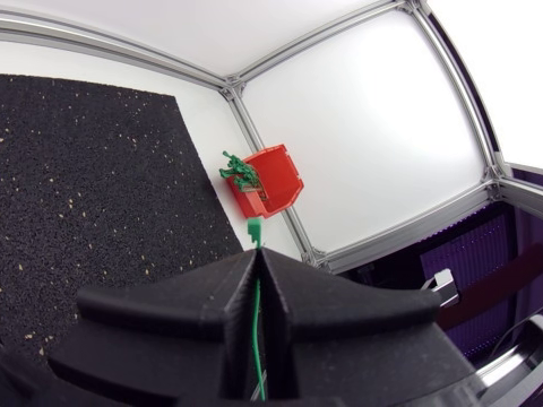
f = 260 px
If I'm looking through this camera, how far away is the spot at (x=329, y=34)?
0.700 m.

What is the depth value of the spot at (x=307, y=278)?
0.065 m.

The spot at (x=79, y=96) is how far from the camera?
0.272 m.

Camera-to-spot at (x=145, y=80) range?
0.452 m.

If I'm looking through this camera, how far away is the spot at (x=110, y=9)?
0.284 m.

In this picture, how far from the camera is the spot at (x=329, y=113)?
0.789 m.

Measure the spot at (x=329, y=113) to the spot at (x=110, y=9), straight line.
0.694 m.

